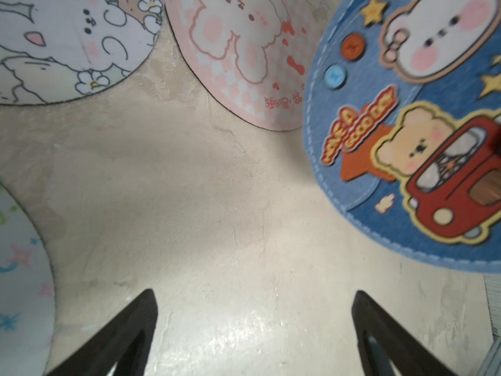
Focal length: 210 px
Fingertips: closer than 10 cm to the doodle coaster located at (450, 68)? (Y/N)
N

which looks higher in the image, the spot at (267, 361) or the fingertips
the fingertips

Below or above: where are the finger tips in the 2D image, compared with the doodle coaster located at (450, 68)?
below

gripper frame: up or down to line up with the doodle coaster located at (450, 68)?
up

